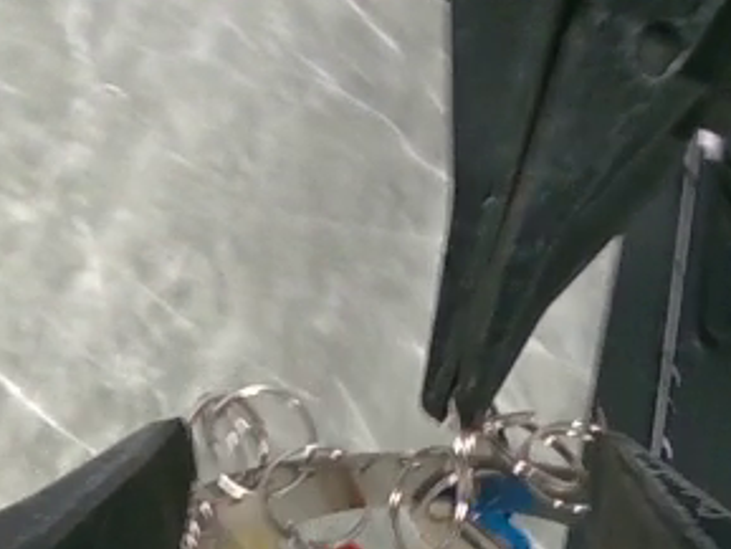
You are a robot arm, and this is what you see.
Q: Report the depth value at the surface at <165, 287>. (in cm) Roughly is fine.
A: 48
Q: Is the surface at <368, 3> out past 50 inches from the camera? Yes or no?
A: no
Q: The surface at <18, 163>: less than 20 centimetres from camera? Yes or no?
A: no
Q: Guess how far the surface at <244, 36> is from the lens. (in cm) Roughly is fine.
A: 57
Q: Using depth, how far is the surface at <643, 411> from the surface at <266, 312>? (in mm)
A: 184
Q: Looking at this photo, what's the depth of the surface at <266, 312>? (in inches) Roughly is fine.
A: 19
